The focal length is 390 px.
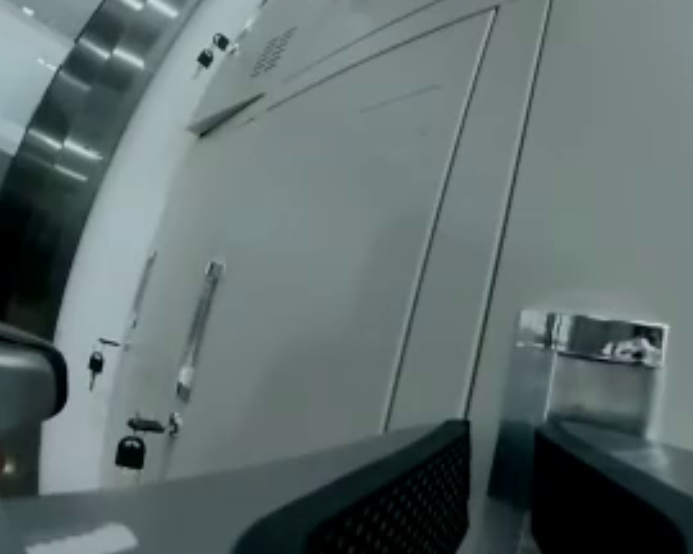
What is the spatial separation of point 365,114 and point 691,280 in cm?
19.5

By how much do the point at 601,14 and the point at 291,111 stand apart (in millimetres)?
263

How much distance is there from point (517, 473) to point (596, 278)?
0.063m

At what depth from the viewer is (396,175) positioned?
0.177 metres

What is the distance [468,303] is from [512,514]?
0.225ft

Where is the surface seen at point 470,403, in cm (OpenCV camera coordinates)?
(3.6, 4.0, 11.3)

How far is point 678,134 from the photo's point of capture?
75 mm

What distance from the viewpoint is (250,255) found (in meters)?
0.287

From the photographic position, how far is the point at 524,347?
0.357ft

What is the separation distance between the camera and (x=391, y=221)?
0.170 meters

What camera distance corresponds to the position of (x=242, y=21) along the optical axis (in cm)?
67.0

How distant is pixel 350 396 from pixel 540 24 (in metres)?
0.177

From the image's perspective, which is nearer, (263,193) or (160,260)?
(263,193)

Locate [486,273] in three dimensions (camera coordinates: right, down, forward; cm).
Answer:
(4.5, -0.1, 12.1)

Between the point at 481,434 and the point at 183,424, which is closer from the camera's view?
the point at 481,434

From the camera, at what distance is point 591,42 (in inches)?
4.22

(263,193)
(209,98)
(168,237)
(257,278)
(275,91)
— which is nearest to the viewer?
(257,278)

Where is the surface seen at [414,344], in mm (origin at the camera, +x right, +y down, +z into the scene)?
(23, 25, 139)

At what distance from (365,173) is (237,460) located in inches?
6.86

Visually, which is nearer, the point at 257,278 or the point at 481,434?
the point at 481,434

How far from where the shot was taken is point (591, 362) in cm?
9.2

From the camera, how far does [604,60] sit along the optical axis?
101 mm

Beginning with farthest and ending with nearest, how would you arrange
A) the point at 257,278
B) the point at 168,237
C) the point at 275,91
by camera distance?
the point at 168,237 > the point at 275,91 > the point at 257,278
